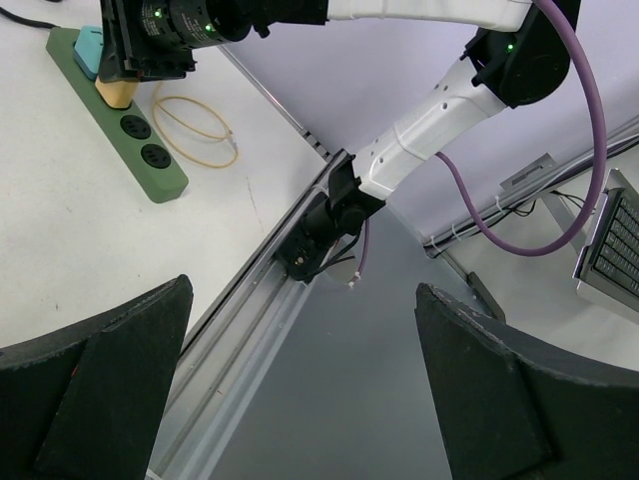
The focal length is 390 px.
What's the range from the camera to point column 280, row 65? Roughly 80 cm from the viewpoint.
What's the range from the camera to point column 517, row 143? Roughly 75 cm from the viewpoint.
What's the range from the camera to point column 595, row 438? Roughly 6 cm from the viewpoint.
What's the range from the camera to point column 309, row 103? Roughly 83 cm from the viewpoint.
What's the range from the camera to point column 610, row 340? Roughly 99 cm from the viewpoint.
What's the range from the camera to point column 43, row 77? Roughly 46 cm from the viewpoint.
